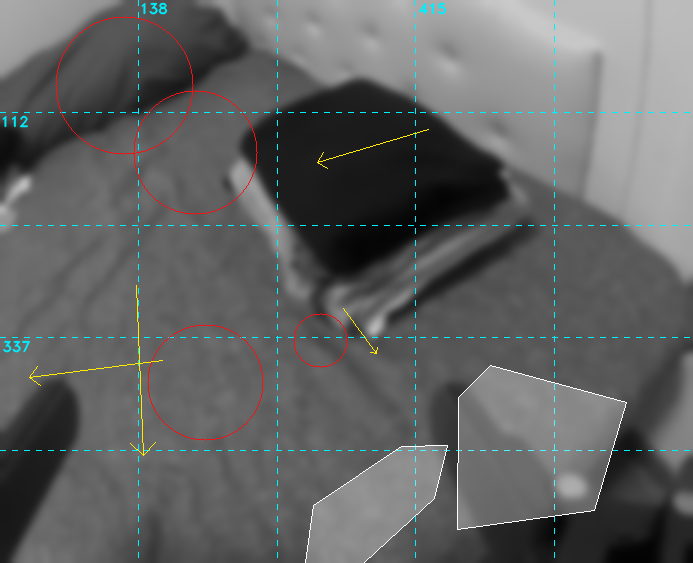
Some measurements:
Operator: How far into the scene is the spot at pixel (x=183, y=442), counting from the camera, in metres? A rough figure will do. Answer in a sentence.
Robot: The camera is 0.44 m from the spot at pixel (x=183, y=442).
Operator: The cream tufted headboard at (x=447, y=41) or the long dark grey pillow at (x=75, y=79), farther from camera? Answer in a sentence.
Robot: The long dark grey pillow is farther.
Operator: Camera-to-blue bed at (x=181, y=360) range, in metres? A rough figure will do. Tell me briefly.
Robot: Looks like 0.53 m.
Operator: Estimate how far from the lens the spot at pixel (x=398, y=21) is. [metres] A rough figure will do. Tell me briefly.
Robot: 0.71 m, roughly.
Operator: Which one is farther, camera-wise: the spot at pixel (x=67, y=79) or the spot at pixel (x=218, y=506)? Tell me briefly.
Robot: Probably the spot at pixel (x=67, y=79).
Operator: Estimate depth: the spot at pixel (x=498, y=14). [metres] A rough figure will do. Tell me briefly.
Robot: 0.54 m or so.
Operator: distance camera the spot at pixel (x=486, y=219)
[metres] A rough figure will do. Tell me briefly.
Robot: Roughly 0.49 m from the viewpoint.
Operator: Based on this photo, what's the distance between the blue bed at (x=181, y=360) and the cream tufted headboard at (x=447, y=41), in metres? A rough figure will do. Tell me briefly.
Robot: Straight line: 0.60 m.
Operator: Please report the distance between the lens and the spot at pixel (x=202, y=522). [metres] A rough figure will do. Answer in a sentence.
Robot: I'd say 0.37 m.
